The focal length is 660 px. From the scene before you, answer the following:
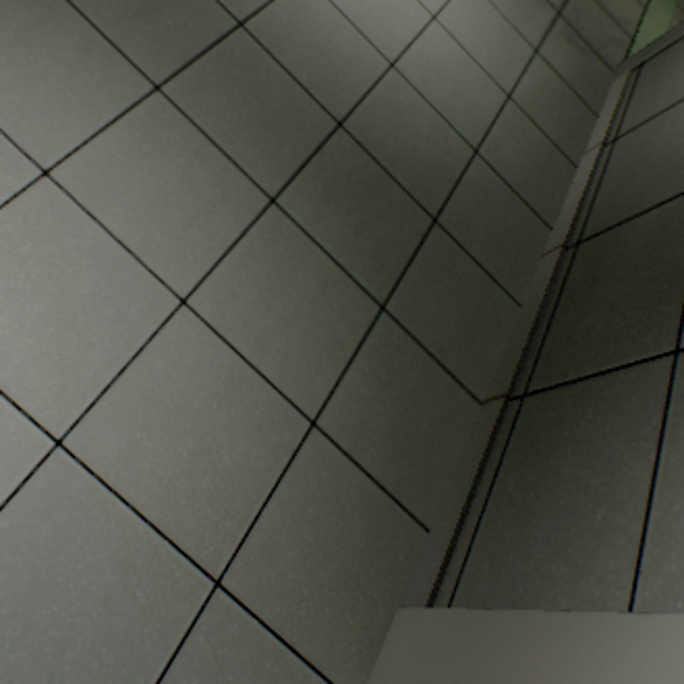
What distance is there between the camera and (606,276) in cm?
238

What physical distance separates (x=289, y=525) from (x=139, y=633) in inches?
17.8

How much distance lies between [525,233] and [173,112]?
1.55 m

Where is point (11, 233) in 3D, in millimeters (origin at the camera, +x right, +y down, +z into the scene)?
(-824, -272, 1531)

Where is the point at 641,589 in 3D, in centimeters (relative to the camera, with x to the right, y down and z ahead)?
(56, 47, 144)

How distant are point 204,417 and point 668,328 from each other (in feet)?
4.19

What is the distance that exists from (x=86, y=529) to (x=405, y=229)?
4.84 ft

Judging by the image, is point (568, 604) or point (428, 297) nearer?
point (568, 604)

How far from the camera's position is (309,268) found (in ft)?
6.80

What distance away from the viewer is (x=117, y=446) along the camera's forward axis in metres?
1.55

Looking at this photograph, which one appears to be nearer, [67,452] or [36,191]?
[67,452]

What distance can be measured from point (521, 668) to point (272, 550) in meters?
0.60

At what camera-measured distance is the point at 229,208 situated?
195cm

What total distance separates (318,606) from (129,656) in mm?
495

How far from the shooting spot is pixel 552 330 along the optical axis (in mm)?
2384

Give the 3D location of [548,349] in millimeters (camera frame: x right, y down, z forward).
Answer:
(659, 8, 2318)

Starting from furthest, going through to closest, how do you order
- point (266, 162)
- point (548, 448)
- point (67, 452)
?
1. point (266, 162)
2. point (548, 448)
3. point (67, 452)

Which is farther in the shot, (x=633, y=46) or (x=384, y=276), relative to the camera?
(x=633, y=46)

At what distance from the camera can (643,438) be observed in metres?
1.72

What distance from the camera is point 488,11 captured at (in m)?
3.26

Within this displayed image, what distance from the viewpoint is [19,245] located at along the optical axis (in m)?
1.54

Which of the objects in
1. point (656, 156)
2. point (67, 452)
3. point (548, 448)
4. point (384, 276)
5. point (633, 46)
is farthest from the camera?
point (633, 46)

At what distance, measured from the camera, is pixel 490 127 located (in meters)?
2.93
